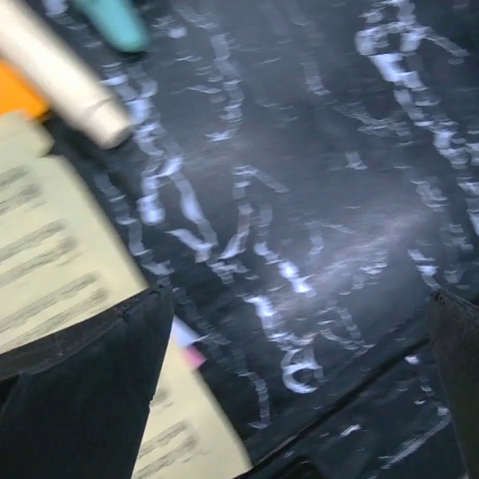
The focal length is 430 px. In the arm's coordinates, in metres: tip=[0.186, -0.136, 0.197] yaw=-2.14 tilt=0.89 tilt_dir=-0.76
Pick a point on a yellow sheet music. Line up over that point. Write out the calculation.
Yellow sheet music: pixel (11, 263)
Spot straight below the gripper: (246, 264)
Offset right in the picture ≈ -0.159 m
Offset up in the picture ≈ 0.003 m
Picture right, in the arm's axes = (cos(yaw), sin(yaw)) = (cos(-2.14), sin(-2.14)) = (-0.539, -0.842)
Picture up, in the arm's axes = (-sin(yaw), cos(yaw)) = (0.842, -0.539)
Move = offset right × picture right + offset up × picture up = -0.159 × (-0.539, -0.842) + 0.003 × (0.842, -0.539) = (0.088, 0.132) m
Goal = tip + move = (0.186, -0.136) + (0.088, 0.132) = (0.274, -0.004) m
Distance to move = √(0.088² + 0.132²) = 0.159 m
Already lined up (within 0.02 m)? 0.159 ≥ 0.02, so no
